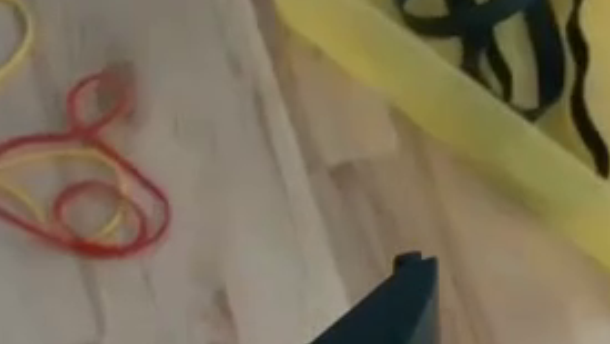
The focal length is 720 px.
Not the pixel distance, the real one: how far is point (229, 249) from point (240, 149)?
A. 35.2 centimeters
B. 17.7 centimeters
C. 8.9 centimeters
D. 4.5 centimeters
D
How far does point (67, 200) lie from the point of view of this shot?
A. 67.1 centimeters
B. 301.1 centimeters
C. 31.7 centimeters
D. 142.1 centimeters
C
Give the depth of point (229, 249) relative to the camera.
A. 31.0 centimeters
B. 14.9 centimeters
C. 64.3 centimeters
A
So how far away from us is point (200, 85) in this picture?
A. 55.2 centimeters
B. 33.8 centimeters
B
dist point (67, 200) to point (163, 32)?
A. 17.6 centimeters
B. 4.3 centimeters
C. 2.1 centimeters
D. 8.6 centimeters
D
